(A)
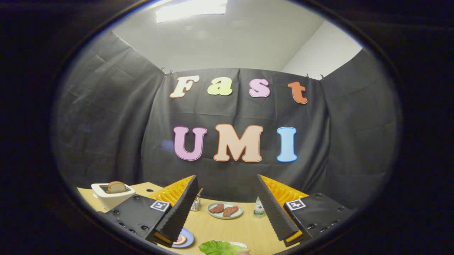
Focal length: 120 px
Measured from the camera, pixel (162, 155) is 93.2 centimeters away.
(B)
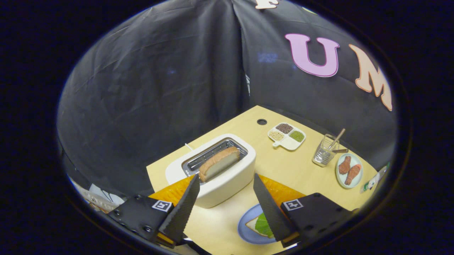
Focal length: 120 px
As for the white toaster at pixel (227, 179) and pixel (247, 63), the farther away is pixel (247, 63).
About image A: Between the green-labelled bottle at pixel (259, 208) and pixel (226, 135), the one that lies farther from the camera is pixel (226, 135).
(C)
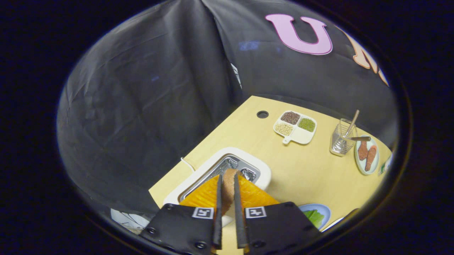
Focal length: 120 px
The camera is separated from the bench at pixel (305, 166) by 30.4 centimeters.
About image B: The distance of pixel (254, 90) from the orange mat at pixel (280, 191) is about 86.1 centimeters.
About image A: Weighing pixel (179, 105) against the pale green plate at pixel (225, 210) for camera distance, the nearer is the pale green plate at pixel (225, 210).
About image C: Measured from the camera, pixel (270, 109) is 56.9 centimeters away.
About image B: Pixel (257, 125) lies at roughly 62.8 centimeters from the camera.
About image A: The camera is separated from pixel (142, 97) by 98.9 centimeters.
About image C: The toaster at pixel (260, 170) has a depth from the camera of 17.6 centimeters.
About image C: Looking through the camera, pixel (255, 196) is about 9.4 centimeters away.
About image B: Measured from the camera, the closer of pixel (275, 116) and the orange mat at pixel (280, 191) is the orange mat at pixel (280, 191).
